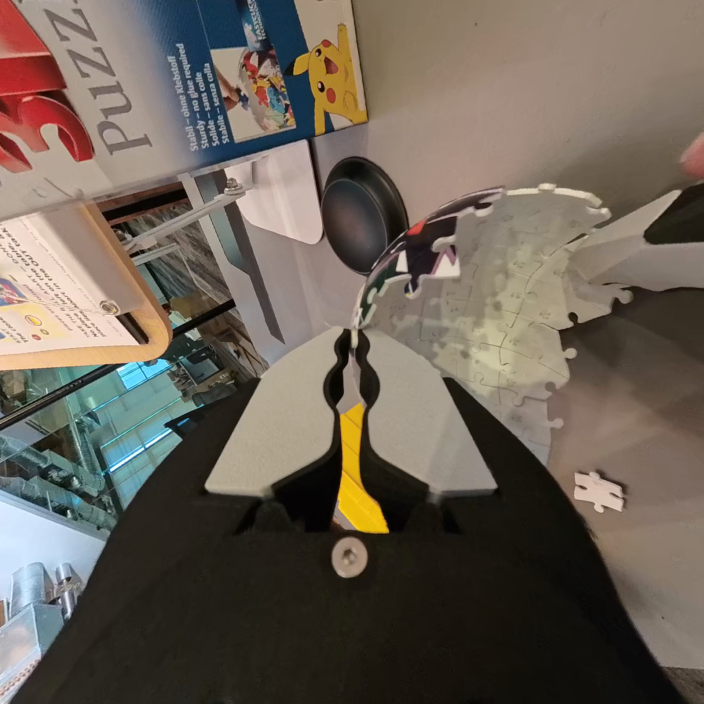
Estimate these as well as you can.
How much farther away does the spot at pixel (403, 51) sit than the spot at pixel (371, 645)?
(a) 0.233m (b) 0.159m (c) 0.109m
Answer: (c)
